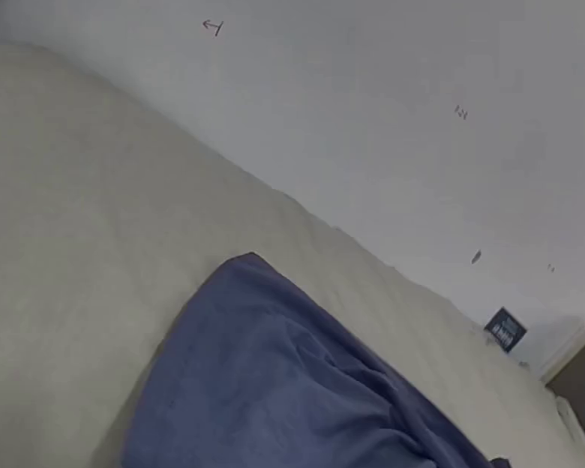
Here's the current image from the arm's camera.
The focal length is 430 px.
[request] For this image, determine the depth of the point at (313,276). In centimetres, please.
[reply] 61.4
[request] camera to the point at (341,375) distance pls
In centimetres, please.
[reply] 36.4
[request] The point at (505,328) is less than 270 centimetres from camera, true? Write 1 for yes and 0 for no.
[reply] 1
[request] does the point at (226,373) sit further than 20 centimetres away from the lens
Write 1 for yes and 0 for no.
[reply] 1
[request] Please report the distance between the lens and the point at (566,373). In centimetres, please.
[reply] 131.2
